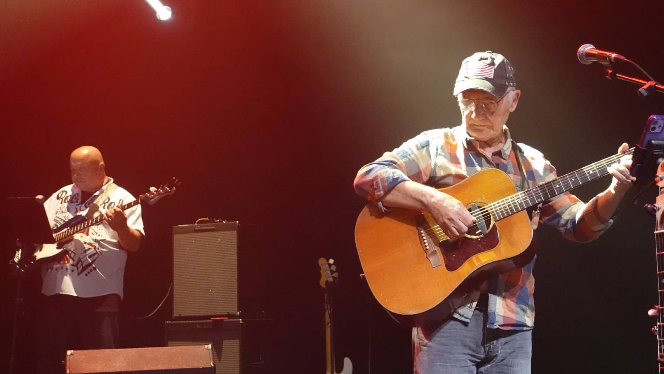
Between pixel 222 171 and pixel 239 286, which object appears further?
pixel 222 171

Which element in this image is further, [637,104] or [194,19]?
[194,19]

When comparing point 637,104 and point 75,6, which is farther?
point 75,6

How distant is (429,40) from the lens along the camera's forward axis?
4902 millimetres

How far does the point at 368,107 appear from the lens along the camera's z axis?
5.26 m

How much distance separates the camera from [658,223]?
2.37 m

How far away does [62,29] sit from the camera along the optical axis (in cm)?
566

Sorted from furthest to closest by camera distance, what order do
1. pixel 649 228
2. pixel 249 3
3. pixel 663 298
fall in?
pixel 249 3, pixel 649 228, pixel 663 298

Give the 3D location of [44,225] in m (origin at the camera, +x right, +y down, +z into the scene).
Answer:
(-1.97, 0.26, 4.45)

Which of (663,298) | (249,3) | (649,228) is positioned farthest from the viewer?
(249,3)

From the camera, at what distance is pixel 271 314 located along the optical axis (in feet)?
16.9

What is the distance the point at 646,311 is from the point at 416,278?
2493 millimetres

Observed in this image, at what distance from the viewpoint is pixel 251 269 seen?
483 centimetres

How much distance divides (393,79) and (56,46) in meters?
3.00

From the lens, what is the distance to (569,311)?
4453mm

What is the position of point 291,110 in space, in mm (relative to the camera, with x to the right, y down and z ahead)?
(-342, -650, 5562)

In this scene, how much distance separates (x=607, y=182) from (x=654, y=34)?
3.35ft

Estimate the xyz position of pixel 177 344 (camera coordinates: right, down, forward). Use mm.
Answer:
(-1111, 1129, 4684)

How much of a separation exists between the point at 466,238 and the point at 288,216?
10.9 ft

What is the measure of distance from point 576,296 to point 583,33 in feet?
5.83

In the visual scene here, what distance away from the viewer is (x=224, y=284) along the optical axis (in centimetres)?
470

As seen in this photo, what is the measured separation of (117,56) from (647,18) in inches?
168

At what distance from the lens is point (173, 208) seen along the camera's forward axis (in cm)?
597
